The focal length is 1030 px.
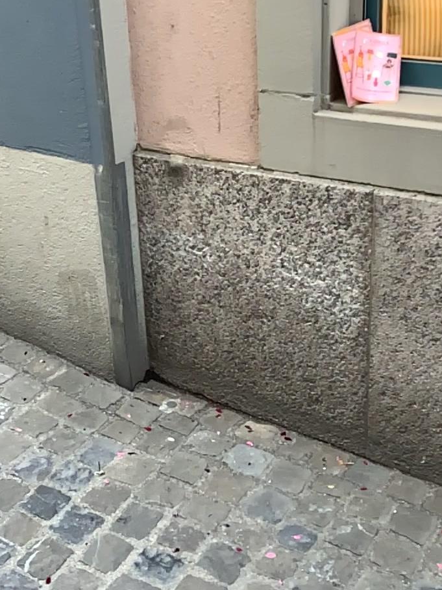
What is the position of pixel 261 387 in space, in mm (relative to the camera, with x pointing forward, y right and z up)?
(2509, 99, -225)

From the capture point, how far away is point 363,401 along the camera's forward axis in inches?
93.2

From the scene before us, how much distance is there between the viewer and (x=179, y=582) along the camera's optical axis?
2071 millimetres

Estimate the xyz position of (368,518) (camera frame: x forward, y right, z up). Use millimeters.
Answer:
(2247, 321, -487)

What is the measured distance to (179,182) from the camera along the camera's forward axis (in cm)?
242

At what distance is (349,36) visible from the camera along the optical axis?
210 cm

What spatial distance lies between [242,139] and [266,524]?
84cm

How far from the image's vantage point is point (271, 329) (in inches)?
95.8

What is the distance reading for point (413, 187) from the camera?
211cm

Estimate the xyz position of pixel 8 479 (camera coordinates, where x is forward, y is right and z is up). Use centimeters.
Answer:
(232, -48, -42)

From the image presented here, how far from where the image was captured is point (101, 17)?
7.34 ft

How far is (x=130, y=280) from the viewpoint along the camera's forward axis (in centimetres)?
256

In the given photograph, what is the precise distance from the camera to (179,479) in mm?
2349
